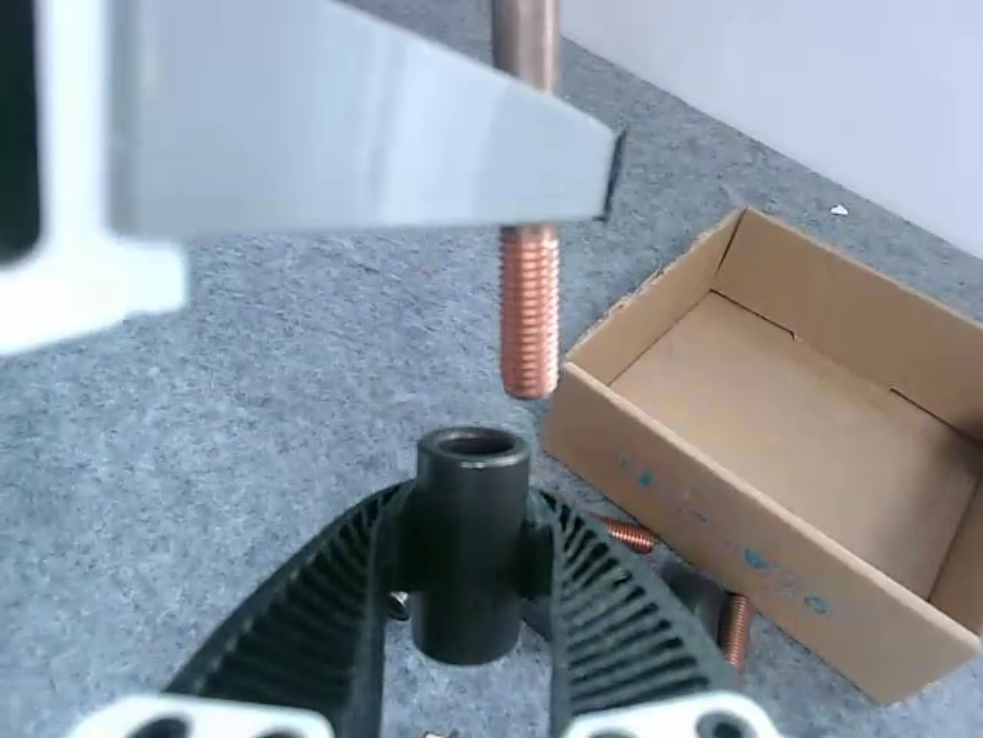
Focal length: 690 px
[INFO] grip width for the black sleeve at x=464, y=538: 18 mm.
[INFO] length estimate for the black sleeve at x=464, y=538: 39 mm.
